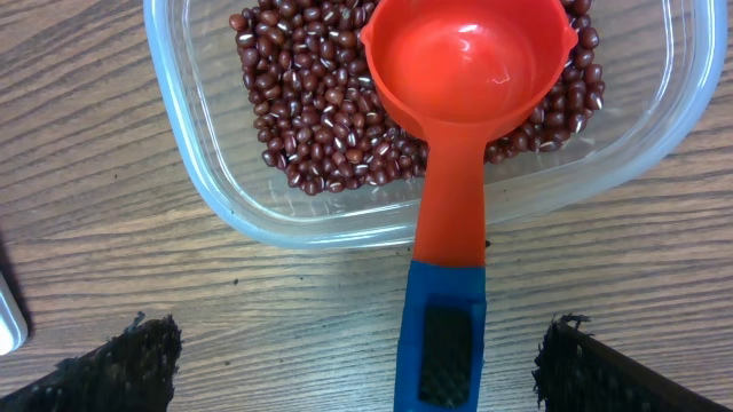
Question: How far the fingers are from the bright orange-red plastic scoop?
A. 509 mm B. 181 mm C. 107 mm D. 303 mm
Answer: C.

